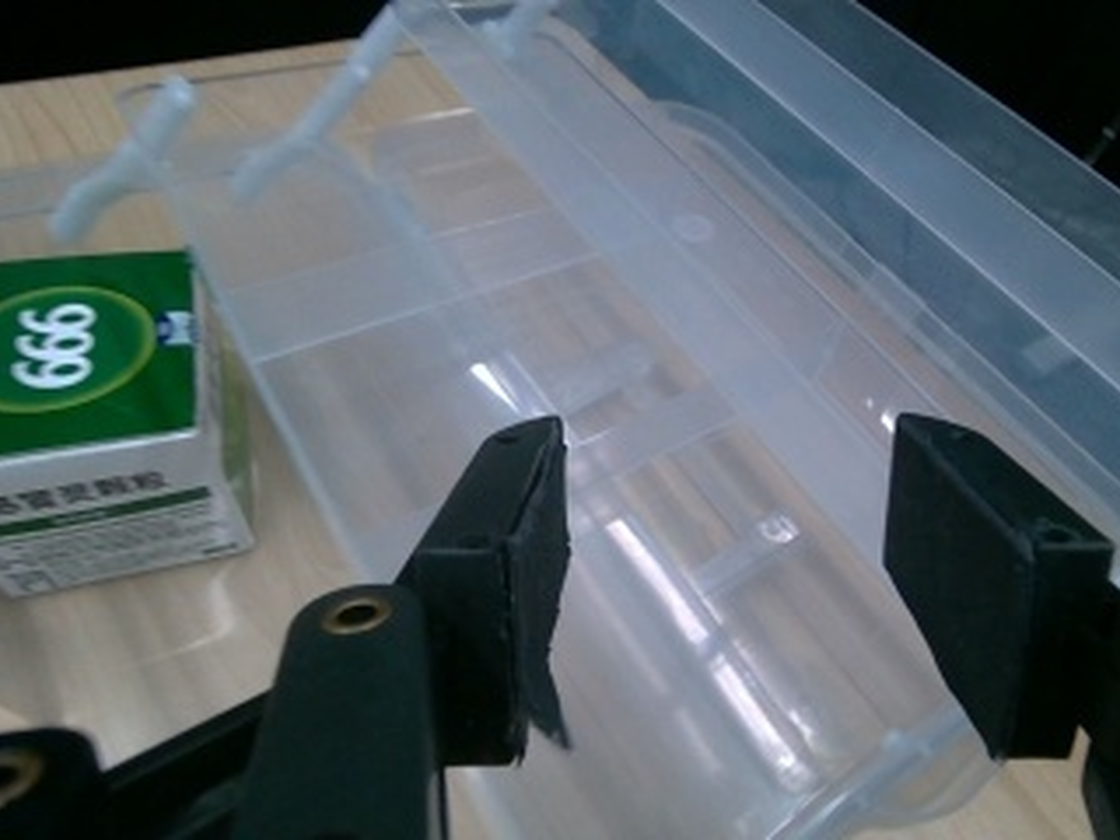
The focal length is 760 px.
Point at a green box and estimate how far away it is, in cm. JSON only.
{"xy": [89, 463], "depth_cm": 22.6}
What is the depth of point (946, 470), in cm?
8.5
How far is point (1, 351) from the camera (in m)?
0.237
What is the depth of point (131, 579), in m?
0.280
